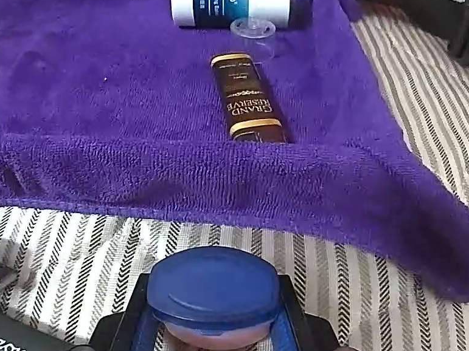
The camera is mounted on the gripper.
Input: To stretch a string straight from the camera to one object, which needs the longer string, the blue lid or the bottle located at (201,0)?
a. the blue lid
b. the bottle
Output: b
Input: Should a planner that only sees the left half of the picture be able to grasp the purple towel located at (90,107)?
a. no
b. yes
Output: b
Input: To focus on the blue lid instead of the bottle located at (201,0), should a photographer set the lens nearer or farther?
a. nearer
b. farther
Output: a
Input: After flipping this image so top swaps with bottom, is the purple towel located at (90,107) on the left or right?
a. left
b. right
Output: a
